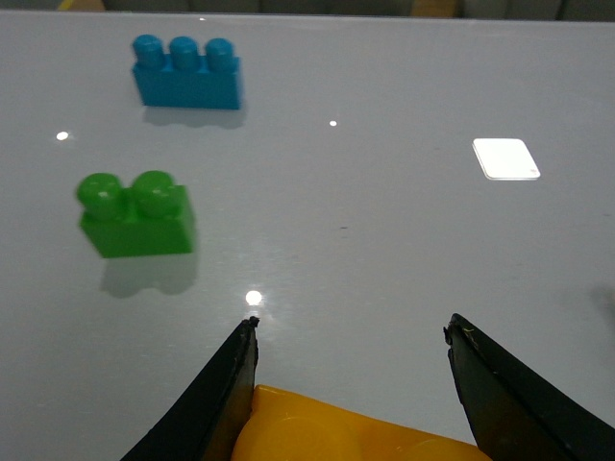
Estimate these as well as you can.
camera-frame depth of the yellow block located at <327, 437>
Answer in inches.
3.0 inches.

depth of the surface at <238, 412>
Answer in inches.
2.9 inches.

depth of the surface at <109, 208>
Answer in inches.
9.1 inches.

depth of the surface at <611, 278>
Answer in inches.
10.9 inches.

